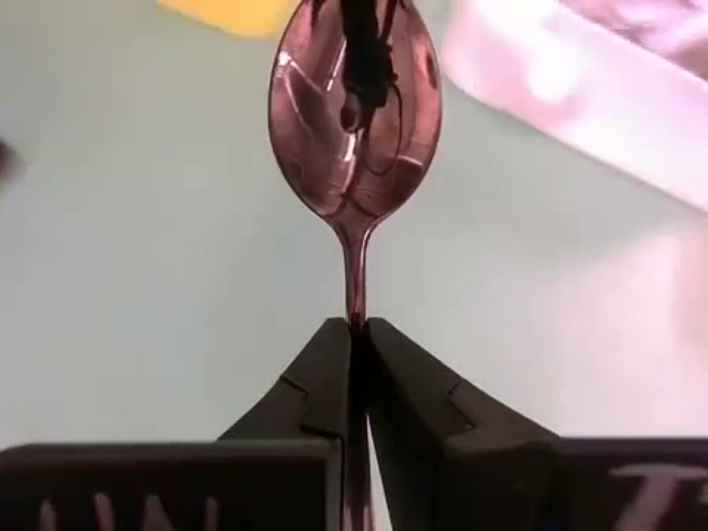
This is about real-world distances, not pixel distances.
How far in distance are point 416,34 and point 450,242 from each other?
114 mm

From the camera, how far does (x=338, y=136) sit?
9.5cm

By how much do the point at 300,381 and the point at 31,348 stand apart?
0.13 metres

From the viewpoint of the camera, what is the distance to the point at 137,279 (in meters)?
0.16

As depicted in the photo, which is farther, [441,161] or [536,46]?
[441,161]

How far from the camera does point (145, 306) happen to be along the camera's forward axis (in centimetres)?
16.4

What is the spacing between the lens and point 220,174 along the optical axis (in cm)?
17.7

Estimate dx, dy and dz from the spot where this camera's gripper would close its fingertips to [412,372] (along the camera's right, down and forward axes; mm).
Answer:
(7, -1, -30)

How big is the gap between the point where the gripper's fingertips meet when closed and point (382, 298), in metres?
0.08

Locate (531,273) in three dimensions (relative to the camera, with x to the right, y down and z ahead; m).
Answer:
(0.075, 0.003, 0.210)

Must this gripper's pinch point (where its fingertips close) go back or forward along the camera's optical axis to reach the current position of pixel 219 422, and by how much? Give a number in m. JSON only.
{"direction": "forward", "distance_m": 0.057}

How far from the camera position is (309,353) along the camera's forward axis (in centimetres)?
8.5

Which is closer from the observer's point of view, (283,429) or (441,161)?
(283,429)

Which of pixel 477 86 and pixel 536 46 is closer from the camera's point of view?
pixel 536 46

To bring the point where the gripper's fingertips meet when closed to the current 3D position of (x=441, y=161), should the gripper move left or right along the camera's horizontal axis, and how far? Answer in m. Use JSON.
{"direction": "right", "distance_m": 0.034}

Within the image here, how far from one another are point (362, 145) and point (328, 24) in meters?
0.02

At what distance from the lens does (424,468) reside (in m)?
0.07

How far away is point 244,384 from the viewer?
0.561 ft

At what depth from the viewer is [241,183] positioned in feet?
0.59

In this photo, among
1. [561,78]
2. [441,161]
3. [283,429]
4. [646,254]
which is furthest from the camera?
[646,254]

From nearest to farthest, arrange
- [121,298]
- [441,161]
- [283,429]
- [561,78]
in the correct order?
[283,429]
[121,298]
[561,78]
[441,161]

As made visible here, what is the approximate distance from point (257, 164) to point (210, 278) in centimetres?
4.7

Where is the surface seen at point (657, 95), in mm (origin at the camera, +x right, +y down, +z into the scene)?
(106, -60, 174)

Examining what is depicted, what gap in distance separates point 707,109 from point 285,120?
0.16 meters

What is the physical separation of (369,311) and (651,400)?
0.14m

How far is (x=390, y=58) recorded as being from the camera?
0.310ft

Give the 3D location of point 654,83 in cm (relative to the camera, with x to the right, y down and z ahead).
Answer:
(10.2, -6.2, 17.0)
